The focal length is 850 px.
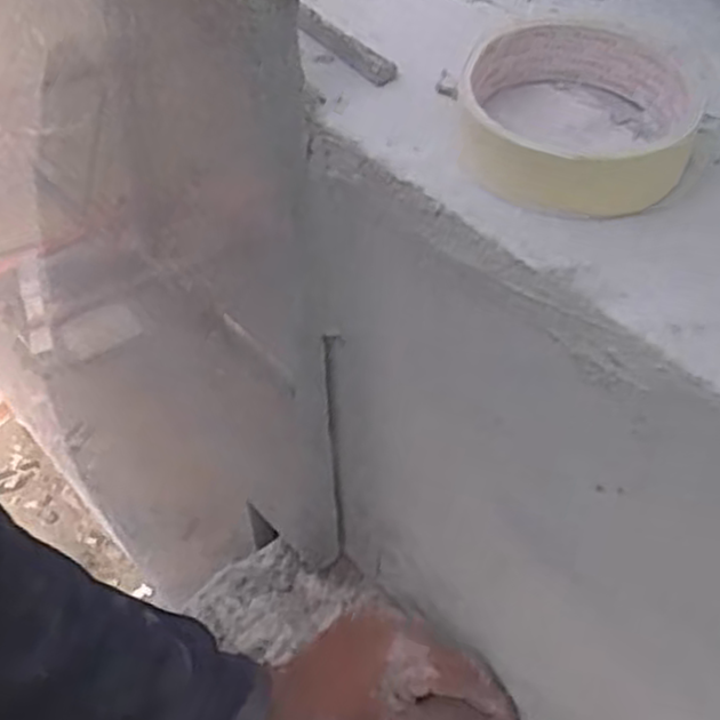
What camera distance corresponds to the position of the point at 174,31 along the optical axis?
319 mm

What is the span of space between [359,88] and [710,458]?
7.35 inches

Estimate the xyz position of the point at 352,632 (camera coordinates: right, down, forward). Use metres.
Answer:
(-0.003, 0.147, 0.472)

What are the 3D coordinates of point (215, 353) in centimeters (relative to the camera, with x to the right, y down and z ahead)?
(-26.4, -1.4, 158.1)

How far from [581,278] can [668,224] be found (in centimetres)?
4.1

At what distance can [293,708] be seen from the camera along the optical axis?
0.459 m

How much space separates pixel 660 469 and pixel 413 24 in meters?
0.214

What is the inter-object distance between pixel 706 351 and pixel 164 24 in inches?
9.12

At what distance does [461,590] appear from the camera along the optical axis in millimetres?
466

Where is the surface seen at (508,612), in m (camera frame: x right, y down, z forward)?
(0.075, 0.126, 0.433)

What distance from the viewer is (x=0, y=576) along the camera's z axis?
39.8 cm

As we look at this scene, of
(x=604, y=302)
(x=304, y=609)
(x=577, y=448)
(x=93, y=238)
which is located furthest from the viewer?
(x=93, y=238)

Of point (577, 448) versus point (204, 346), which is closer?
point (577, 448)

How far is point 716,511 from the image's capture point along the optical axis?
0.845 feet

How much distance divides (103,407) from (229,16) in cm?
137.0

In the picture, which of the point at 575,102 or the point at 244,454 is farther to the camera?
the point at 244,454

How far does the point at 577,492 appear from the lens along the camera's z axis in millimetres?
316

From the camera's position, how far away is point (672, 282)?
0.246m

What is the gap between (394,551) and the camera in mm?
505

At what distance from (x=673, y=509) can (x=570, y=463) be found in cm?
4.3

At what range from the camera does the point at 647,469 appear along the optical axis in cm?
27.2

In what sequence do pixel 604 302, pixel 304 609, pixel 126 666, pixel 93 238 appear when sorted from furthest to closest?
pixel 93 238
pixel 304 609
pixel 126 666
pixel 604 302

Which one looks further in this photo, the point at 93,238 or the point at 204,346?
the point at 93,238
